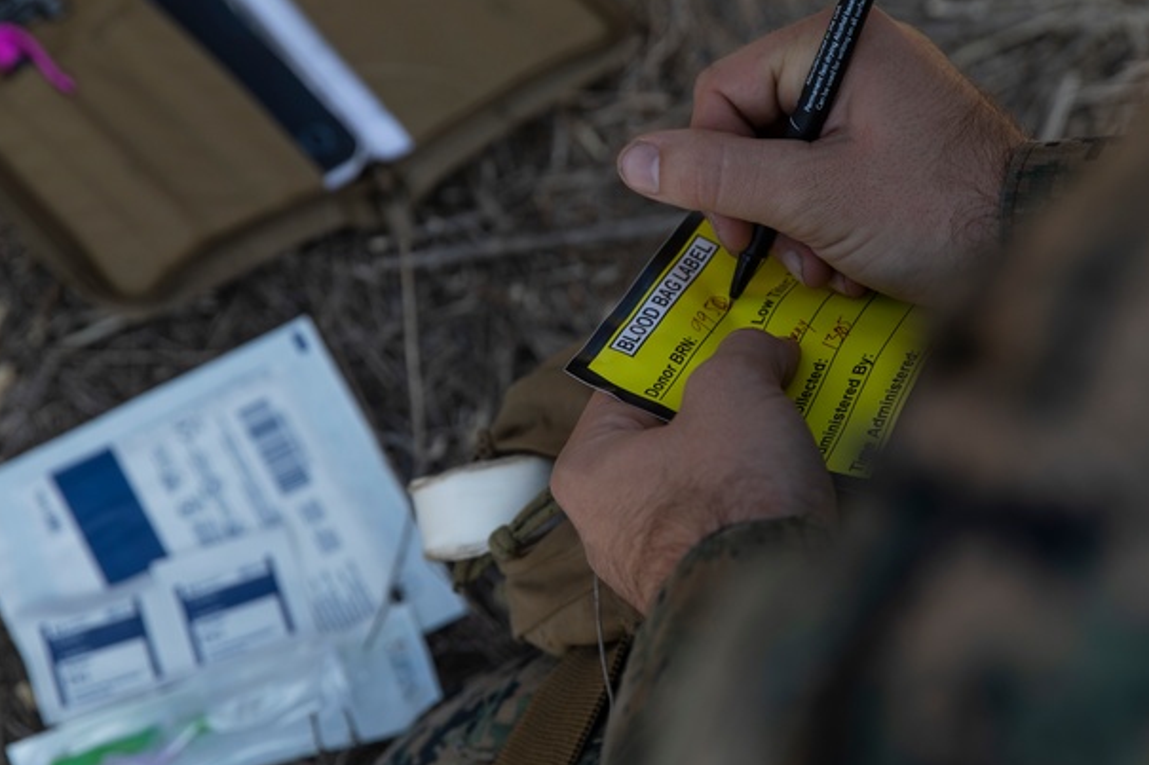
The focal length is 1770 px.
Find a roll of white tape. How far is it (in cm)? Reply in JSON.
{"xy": [473, 503], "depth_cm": 56.5}
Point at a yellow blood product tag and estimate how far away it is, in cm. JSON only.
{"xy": [772, 302], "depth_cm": 53.2}
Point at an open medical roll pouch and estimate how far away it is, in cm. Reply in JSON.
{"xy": [223, 71], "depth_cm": 78.8}
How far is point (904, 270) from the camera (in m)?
0.526
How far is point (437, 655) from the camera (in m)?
0.731
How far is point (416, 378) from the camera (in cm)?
78.1
